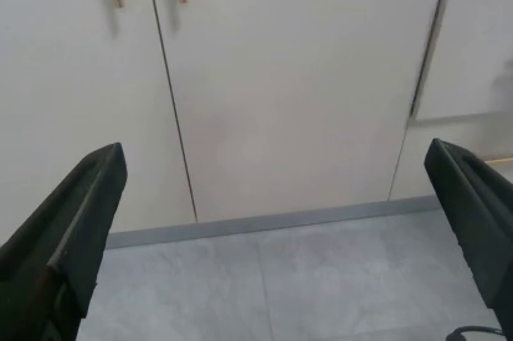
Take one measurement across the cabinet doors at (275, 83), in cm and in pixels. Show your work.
Actual size ≈ 40.4 cm
Opposite edges: (172, 83), (415, 83)
Size in pixels = 415 − 172 = 243 px
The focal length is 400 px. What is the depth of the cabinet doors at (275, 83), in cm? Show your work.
Depth = focal length × actual size / size in pixels = 400 × 40.4 / 243 = 66.5 cm
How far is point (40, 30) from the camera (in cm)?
53.7
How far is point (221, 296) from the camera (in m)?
0.881
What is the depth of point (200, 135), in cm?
69.5
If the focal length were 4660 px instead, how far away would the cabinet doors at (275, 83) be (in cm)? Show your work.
Depth = focal length × actual size / size in pixels = 4660 × 40.4 / 243 = 774.7 cm
